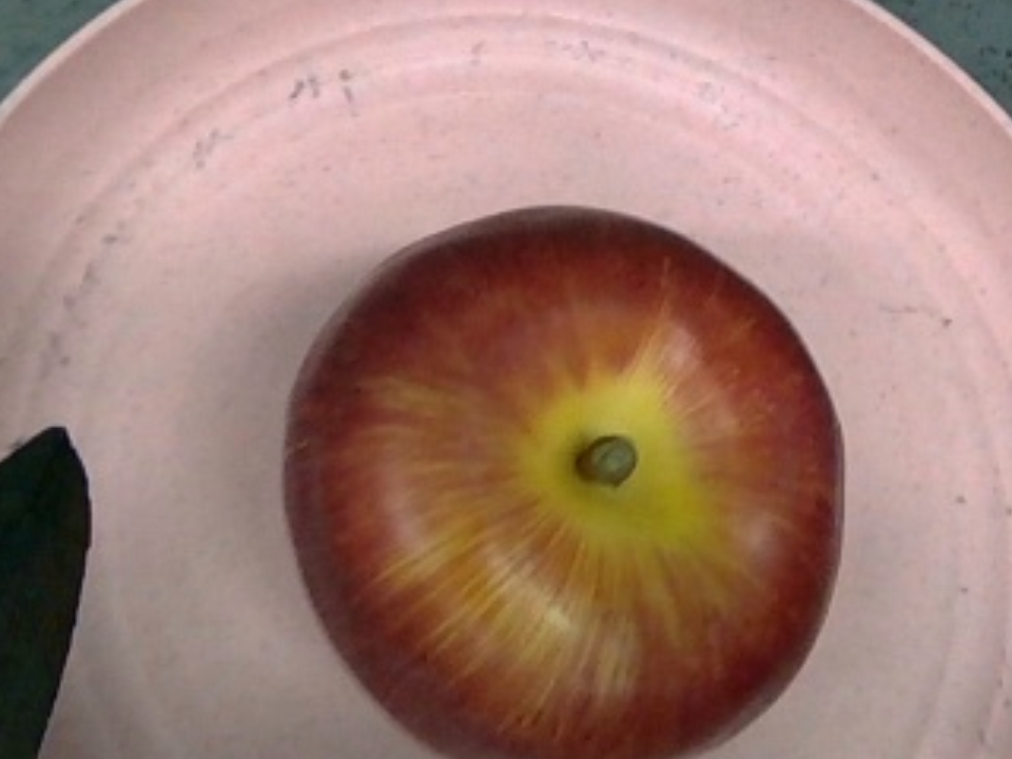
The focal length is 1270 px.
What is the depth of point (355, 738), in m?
0.203
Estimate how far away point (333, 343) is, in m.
0.166
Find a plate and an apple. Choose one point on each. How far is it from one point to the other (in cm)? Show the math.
Plate: at (365, 77), depth: about 24.4 cm
Apple: at (567, 456), depth: about 15.4 cm
Offset in the image plane: about 6.7 cm
Depth offset = 24.4 - 15.4 = 9.0 cm
Total distance = sqrt(offset in the image plane^2 + depth offset^2) = sqrt(6.7^2 + 9.0^2) = 11.2 cm
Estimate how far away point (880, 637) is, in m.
0.220
